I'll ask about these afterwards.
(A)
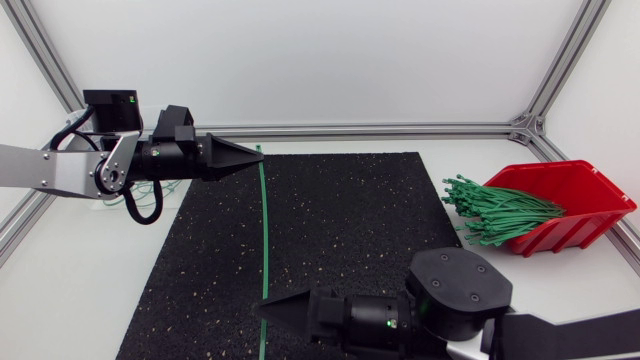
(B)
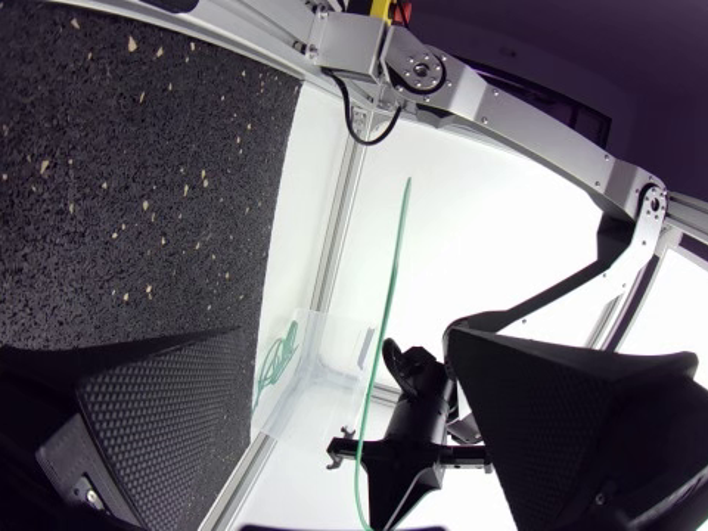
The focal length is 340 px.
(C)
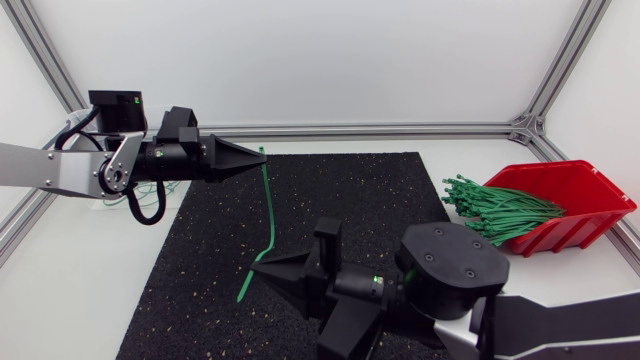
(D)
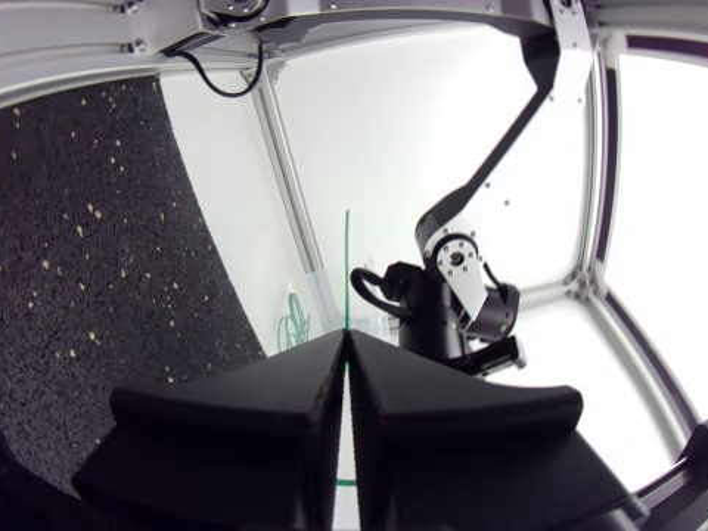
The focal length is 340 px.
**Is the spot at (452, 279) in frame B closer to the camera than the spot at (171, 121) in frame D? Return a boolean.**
false

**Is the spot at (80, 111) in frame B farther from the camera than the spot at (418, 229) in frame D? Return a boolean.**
false

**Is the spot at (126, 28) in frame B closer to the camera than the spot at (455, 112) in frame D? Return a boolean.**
true

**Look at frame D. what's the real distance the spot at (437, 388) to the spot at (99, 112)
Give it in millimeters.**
280 mm

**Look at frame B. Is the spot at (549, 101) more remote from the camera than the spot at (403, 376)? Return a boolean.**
true

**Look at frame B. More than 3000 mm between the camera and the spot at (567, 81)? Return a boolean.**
false

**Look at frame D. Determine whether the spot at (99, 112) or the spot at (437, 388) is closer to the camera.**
the spot at (437, 388)

